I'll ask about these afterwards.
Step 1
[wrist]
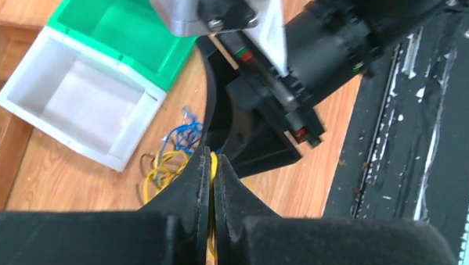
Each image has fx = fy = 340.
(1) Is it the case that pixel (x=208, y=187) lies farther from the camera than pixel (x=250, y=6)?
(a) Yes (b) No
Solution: b
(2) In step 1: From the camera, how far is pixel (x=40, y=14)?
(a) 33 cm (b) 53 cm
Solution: b
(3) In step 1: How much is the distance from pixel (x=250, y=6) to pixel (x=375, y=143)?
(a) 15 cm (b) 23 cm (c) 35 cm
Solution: c
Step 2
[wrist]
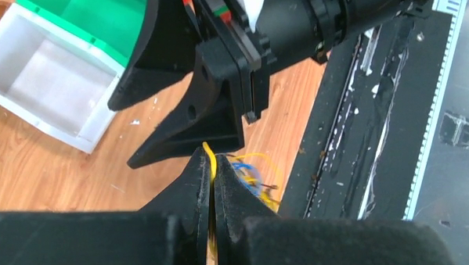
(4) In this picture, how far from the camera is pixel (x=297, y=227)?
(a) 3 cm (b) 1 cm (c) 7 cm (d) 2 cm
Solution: a
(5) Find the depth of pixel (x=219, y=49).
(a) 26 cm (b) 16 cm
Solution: b
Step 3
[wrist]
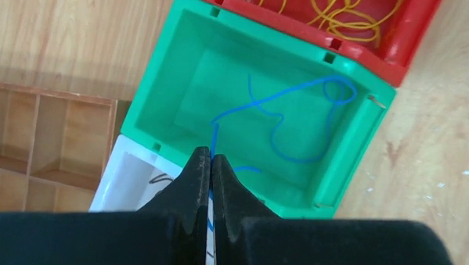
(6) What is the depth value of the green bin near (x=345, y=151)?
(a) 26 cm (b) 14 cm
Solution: a
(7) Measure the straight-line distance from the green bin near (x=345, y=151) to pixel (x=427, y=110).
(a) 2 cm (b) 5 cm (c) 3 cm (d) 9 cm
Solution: d
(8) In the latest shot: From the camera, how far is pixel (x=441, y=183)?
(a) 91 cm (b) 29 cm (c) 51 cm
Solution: b
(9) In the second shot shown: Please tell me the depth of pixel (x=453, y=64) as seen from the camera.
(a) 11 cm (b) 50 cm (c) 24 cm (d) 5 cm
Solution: b
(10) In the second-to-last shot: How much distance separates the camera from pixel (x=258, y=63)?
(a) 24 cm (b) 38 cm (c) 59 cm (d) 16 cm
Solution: d
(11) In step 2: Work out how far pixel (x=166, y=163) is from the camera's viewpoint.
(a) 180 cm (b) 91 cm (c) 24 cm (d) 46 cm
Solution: d
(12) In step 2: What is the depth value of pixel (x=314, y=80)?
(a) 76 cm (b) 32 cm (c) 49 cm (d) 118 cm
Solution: c
